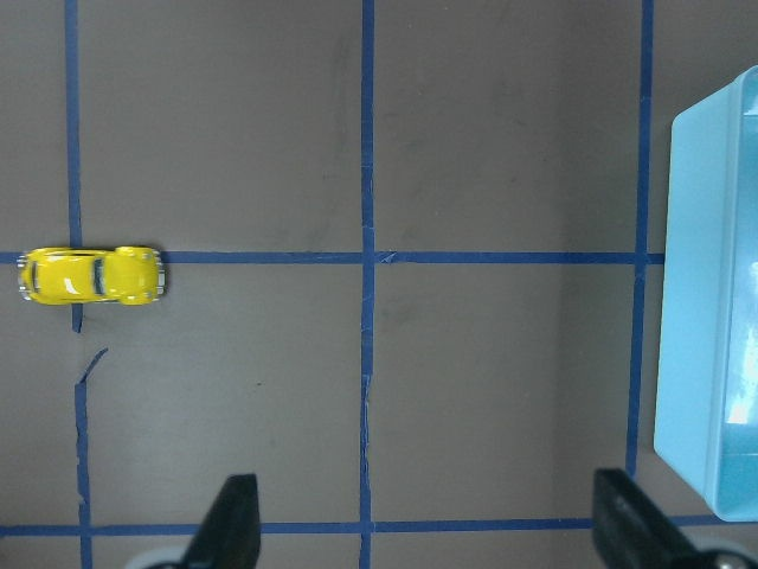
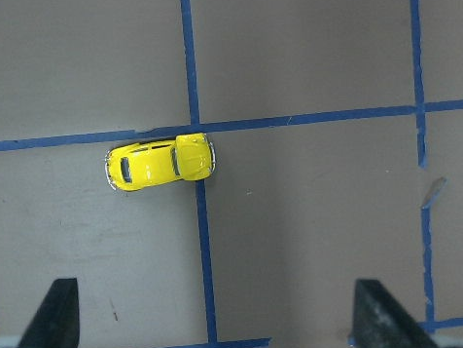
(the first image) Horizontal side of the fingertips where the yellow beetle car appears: left
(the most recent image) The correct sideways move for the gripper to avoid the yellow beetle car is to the right.
